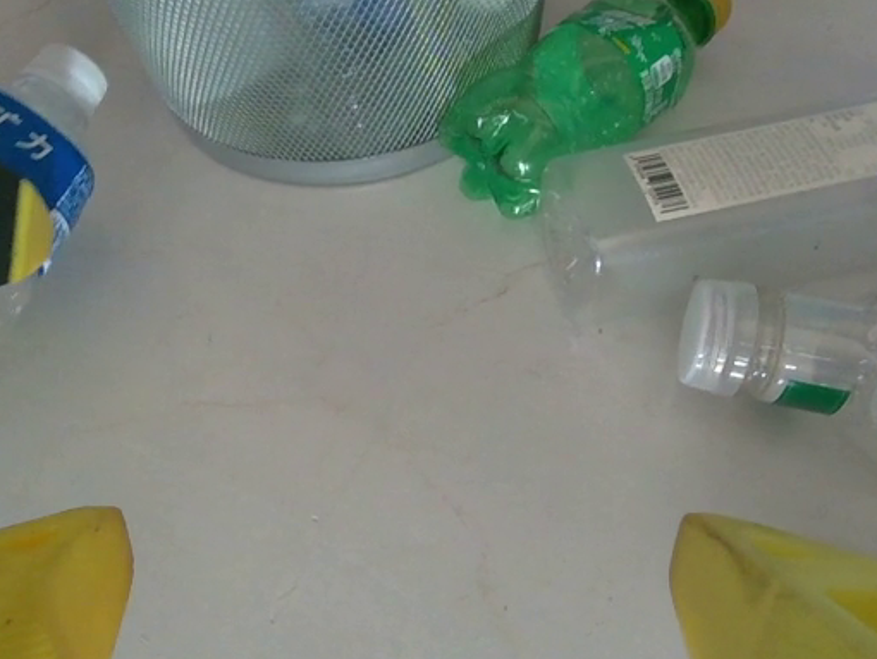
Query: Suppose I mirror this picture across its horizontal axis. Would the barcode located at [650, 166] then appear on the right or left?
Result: right
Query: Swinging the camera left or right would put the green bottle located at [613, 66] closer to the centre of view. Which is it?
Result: right
